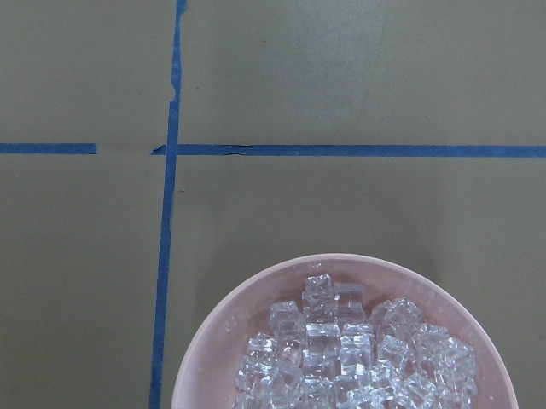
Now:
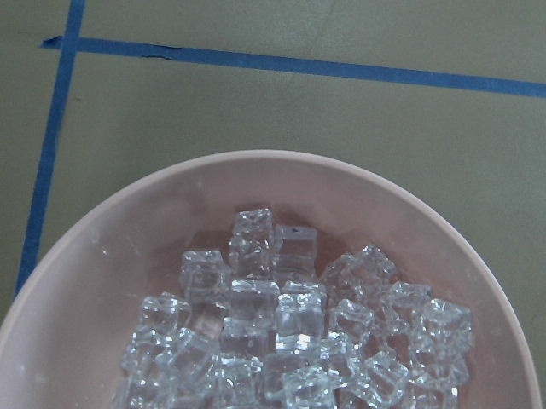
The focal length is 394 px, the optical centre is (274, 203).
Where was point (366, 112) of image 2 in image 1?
[396, 182]
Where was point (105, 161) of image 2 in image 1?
[205, 235]
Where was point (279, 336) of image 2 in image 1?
[343, 366]
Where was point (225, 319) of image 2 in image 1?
[304, 351]
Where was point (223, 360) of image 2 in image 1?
[305, 380]
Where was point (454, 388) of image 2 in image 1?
[468, 398]
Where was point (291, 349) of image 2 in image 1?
[351, 375]
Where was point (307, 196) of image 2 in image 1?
[355, 271]
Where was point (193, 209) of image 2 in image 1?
[278, 283]
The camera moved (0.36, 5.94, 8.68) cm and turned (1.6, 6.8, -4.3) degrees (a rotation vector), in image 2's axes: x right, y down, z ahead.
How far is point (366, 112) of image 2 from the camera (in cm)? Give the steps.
Match in image 1: (396, 182)
Lens distortion: small
Corrected for the turn = (396, 182) rotated by (-1.6, -6.8, 4.3) degrees = (347, 201)
Shift in y = 201 − 112 = 89 px
Pixels from centre = 201 − 203 = -2 px
Depth = (focal length × move down − pixels from centre × move ahead) ÷ shift = (394 × 5.94 − (-2) × 8.68) ÷ 89 = (2340.36 − (-17.36)) ÷ 89 = 2357.72 ÷ 89 = 26.5 cm
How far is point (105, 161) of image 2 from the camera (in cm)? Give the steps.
Match in image 1: (205, 235)
Lens distortion: small
Corrected for the turn = (205, 235) rotated by (-1.6, -6.8, 4.3) degrees = (153, 240)
Shift in y = 240 − 161 = 79 px
Pixels from centre = 240 − 203 = 37 px
Depth = (focal length × move down − pixels from centre × move ahead) ÷ shift = (394 × 5.94 − 37 × 8.68) ÷ 79 = (2340.36 − 321.16) ÷ 79 = 2019.2 ÷ 79 = 25.6 cm
